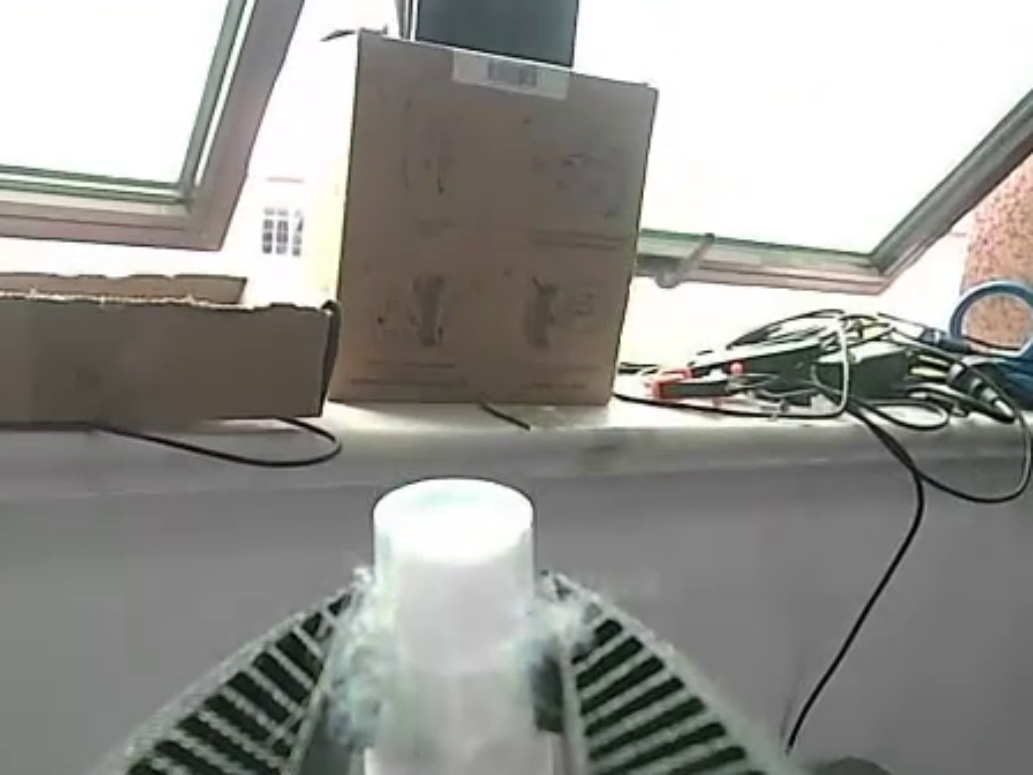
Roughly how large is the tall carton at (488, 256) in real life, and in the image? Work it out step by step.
Real span: about 18.6 cm
Edges: (475, 402), (508, 58)
Span in pixels = sqrt((508 - 475)^2 + (402 - 58)^2) = 346 px
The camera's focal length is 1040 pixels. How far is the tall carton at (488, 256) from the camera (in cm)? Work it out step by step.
Distance = focal length * real span / span in pixels = 1040 * 18.6 / 346 = 55.9 cm
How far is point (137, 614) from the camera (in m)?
0.490
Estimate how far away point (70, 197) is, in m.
0.817
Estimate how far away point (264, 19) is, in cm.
79.2
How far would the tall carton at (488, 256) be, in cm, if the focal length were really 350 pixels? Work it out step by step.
Distance = focal length * real span / span in pixels = 350 * 18.6 / 346 = 18.8 cm
